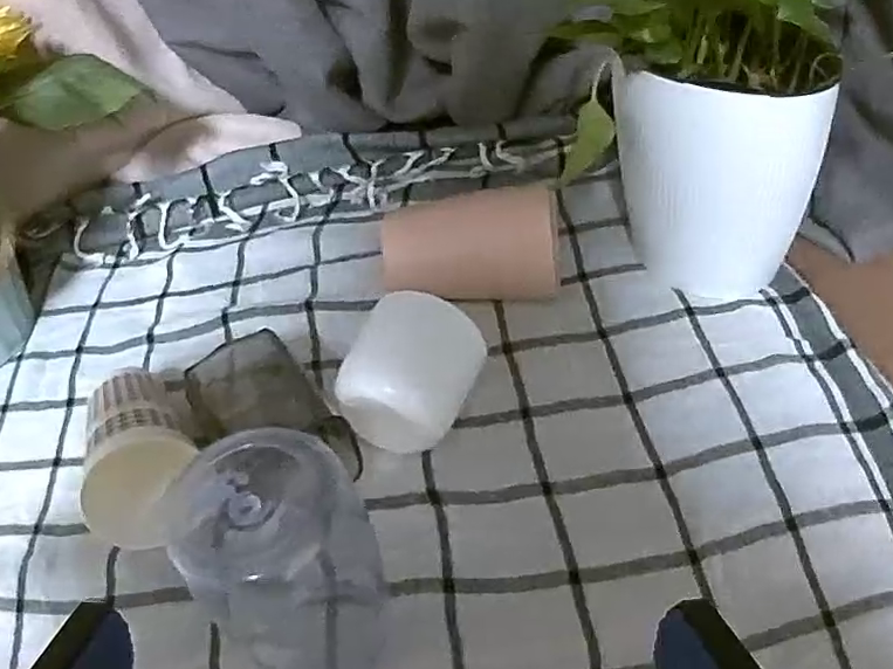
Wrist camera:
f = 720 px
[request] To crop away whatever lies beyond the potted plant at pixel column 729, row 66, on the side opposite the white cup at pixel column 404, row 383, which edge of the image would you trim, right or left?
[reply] Right.
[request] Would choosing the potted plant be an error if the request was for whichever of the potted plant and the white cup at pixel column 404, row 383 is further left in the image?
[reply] Yes.
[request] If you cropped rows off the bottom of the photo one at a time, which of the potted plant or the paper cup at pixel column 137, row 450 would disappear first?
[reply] The paper cup.
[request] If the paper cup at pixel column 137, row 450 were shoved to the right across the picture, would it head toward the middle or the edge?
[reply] The middle.
